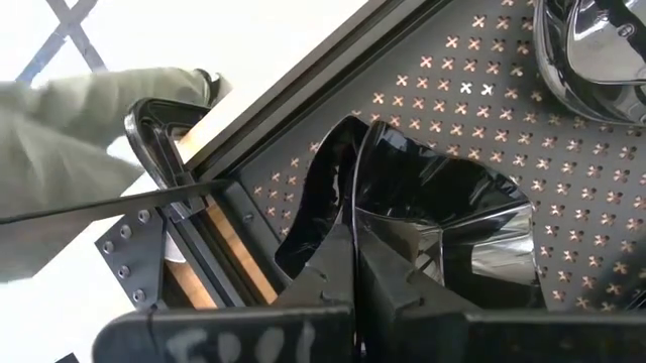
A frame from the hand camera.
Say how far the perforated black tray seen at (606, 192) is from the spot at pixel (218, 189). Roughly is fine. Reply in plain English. They're about 8 inches apart.
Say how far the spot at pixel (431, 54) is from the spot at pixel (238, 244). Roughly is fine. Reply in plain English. They're about 6 inches apart.
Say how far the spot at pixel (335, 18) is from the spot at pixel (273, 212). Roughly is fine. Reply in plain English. They're about 5 inches apart.
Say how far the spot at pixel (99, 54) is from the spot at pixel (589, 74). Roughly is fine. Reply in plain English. They're about 63 inches apart.
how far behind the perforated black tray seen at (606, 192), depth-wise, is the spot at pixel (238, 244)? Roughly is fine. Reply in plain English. About 2 inches.
